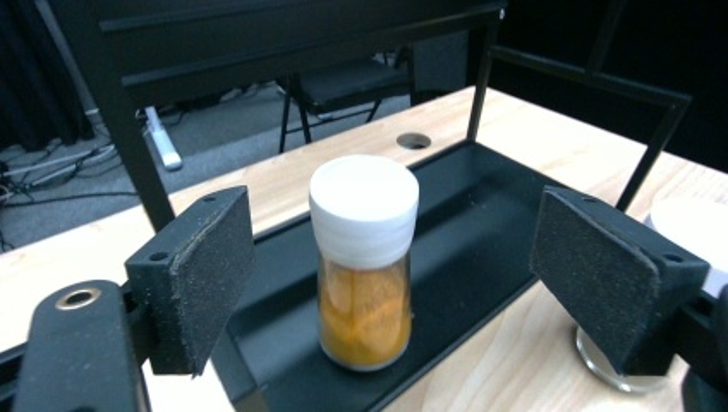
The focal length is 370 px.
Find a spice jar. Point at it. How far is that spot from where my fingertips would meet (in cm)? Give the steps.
Where the fingertips would meet: pixel (397, 212), depth ~ 11.2 cm
Spice jar: pixel (364, 187), depth ~ 18.9 cm
Ahead = object depth - fingertip depth = 18.9 - 11.2 = 7.7 cm
Right of the fingertips ~ -1.0 cm
Down from the fingertips ~ -1.1 cm
Total distance = sqrt(ahead**2 + right**2 + down**2) = sqrt(7.7**2 + (-1.0)**2 + (-1.1)**2) = 7.8 cm
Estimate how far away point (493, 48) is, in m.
0.42
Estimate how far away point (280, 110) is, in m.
2.06
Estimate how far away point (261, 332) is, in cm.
28.1
